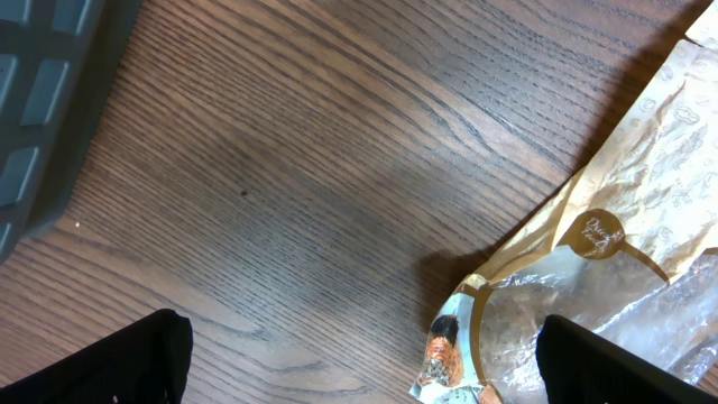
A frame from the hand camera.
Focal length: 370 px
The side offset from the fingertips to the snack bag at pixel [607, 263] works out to 4.3 inches right.
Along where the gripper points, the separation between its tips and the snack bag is 2.4 inches.
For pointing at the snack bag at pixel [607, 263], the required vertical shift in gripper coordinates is down.
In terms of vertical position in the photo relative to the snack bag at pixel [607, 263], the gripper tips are further down.
